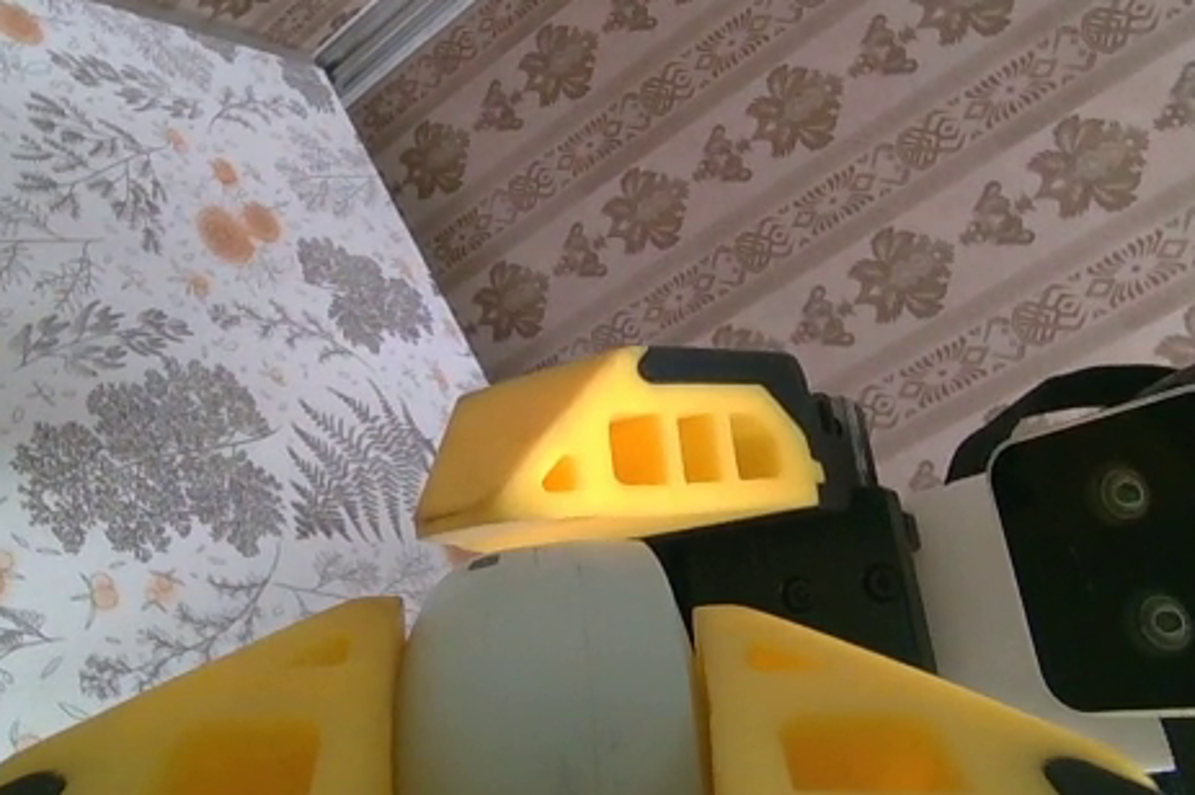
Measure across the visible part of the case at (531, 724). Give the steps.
Real span ≈ 2.1 cm
Edge pixels: (401, 724), (695, 724)
Span in pixels = 695 - 401 = 294 px
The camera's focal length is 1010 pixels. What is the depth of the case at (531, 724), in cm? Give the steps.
Distance from the camera = focal length * real span / span in pixels = 1010 * 2.1 / 294 = 7.2 cm
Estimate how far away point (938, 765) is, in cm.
6.3
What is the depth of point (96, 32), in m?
0.60
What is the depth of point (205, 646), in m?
0.43
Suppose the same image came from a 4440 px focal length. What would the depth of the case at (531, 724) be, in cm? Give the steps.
Distance from the camera = focal length * real span / span in pixels = 4440 * 2.1 / 294 = 31.7 cm
